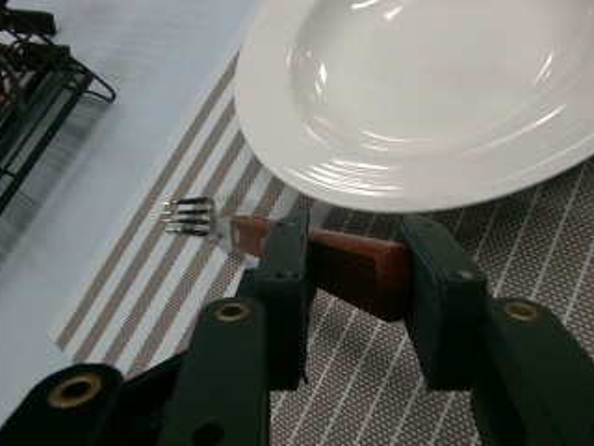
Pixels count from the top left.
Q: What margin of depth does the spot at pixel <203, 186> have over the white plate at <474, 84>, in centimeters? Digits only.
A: 6.8
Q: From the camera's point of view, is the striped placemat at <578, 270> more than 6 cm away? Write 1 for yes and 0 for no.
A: 1
